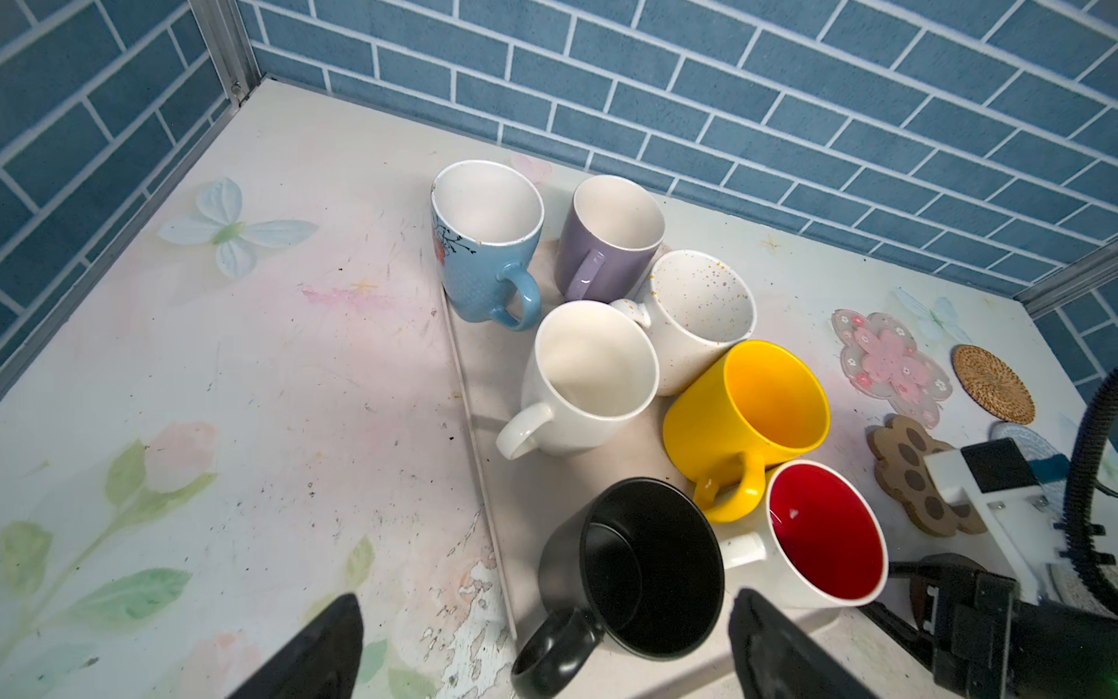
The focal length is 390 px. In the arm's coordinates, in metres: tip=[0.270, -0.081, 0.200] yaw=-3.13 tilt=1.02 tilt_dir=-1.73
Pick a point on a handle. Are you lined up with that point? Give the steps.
Handle: at (556, 651)
Spot straight below the gripper: (468, 610)
Gap right in the picture ≈ 0.038 m
Gap up in the picture ≈ -0.018 m
Picture right, in the arm's axes = (cos(yaw), sin(yaw)) = (cos(-3.13), sin(-3.13)) = (-1.000, -0.012)
Picture up, in the arm's axes = (-sin(yaw), cos(yaw)) = (0.012, -1.000)
Move = gap right × picture right + gap up × picture up = 0.038 × (-1.000, -0.012) + (-0.018) × (0.012, -1.000) = (-0.038, 0.018) m
Target = tip + move = (0.270, -0.081) + (-0.038, 0.018) = (0.232, -0.063) m
Distance to move = √((-0.038)² + 0.018²) = 0.042 m
Lined up (within 0.02 m)? 0.042 ≥ 0.02, so no
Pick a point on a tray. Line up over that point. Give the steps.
Tray: at (537, 489)
Spot straight below the gripper: (468, 610)
Gap right in the picture ≈ 0.045 m
Gap up in the picture ≈ 0.076 m
Picture right, in the arm's axes = (cos(yaw), sin(yaw)) = (cos(-3.13), sin(-3.13)) = (-1.000, -0.012)
Picture up, in the arm's axes = (-sin(yaw), cos(yaw)) = (0.012, -1.000)
Move = gap right × picture right + gap up × picture up = 0.045 × (-1.000, -0.012) + 0.076 × (0.012, -1.000) = (-0.044, -0.077) m
Target = tip + move = (0.270, -0.081) + (-0.044, -0.077) = (0.226, -0.158) m
Distance to move = √((-0.044)² + (-0.077)²) = 0.089 m
Lined up already (within 0.02 m)? 0.089 ≥ 0.02, so no
